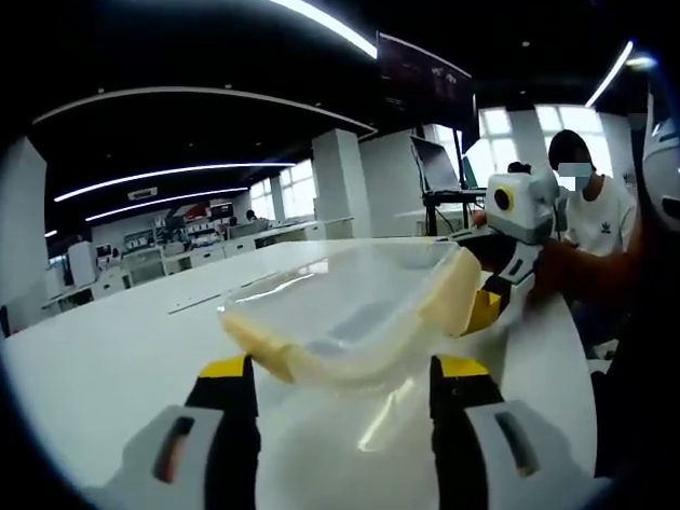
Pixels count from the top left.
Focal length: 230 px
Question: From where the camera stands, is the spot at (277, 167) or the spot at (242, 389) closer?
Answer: The spot at (242, 389)

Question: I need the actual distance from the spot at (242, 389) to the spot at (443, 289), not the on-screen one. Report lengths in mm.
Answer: Approx. 105 millimetres

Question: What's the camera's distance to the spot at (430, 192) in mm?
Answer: Approx. 768 millimetres

